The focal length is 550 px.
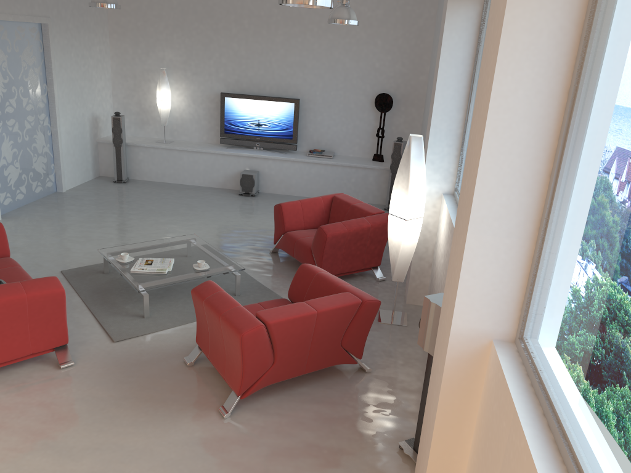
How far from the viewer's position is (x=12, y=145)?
7431mm

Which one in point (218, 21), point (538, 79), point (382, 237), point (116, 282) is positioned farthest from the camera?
point (218, 21)

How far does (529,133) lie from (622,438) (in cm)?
125

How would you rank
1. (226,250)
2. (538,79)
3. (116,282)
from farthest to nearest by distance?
1. (226,250)
2. (116,282)
3. (538,79)

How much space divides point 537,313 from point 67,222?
6531mm

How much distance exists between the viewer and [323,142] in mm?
9547

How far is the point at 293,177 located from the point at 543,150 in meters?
7.06

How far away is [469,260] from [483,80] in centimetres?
82

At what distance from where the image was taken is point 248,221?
25.7ft

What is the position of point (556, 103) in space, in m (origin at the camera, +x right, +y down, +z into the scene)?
(0.98, -0.54, 2.23)

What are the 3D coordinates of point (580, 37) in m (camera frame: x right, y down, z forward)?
(1.04, -0.78, 2.14)

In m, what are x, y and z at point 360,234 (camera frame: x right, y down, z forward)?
(0.48, -0.02, 5.85)

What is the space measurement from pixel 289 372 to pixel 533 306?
6.57 ft

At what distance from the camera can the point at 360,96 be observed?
30.2ft

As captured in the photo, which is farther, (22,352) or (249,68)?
(249,68)

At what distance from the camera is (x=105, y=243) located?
6.65 m

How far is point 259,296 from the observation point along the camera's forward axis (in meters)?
5.55

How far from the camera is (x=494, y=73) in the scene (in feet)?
7.31

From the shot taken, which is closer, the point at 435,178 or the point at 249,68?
the point at 435,178

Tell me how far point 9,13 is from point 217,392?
19.3 feet

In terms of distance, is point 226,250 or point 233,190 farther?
point 233,190

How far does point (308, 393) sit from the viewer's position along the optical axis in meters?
4.10

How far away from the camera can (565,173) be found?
2216 mm
